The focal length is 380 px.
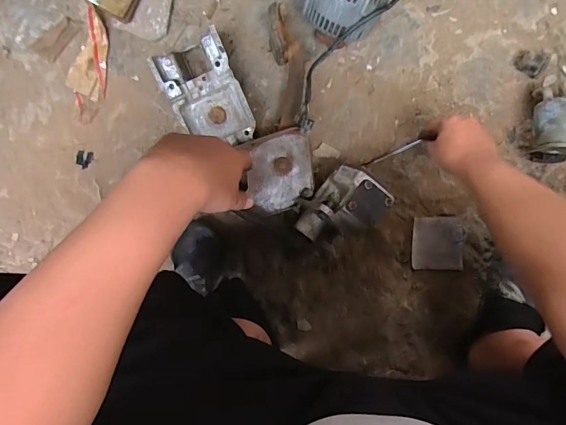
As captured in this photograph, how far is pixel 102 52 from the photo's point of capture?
0.72 meters

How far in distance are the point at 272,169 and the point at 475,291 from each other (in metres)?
0.45

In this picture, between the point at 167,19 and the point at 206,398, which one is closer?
the point at 206,398

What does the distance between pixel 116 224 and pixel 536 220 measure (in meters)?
0.38

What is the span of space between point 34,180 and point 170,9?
1.407ft

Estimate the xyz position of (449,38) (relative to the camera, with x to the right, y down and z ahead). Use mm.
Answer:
(315, -329, 717)

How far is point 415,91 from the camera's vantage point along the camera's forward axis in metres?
0.72

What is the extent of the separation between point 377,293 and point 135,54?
0.66 metres

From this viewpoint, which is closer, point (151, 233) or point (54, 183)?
point (151, 233)

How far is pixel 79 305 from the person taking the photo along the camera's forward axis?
242mm

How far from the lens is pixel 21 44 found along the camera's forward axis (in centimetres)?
72.4

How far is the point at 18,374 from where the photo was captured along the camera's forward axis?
0.22m

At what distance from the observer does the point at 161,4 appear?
27.67 inches

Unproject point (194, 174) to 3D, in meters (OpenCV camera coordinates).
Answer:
(-0.071, -0.031, 0.305)

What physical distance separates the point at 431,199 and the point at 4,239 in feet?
2.78

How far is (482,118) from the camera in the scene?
2.339ft

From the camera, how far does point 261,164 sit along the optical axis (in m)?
0.67

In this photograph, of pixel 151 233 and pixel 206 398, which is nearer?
pixel 151 233

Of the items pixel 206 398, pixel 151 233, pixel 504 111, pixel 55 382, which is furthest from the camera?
pixel 504 111

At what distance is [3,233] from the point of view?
0.76 m

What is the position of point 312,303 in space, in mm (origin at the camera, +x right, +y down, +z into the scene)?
(57, 178, 739)

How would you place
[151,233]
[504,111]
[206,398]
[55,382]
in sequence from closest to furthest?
[55,382] → [151,233] → [206,398] → [504,111]

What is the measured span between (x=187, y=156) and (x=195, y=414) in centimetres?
30.6
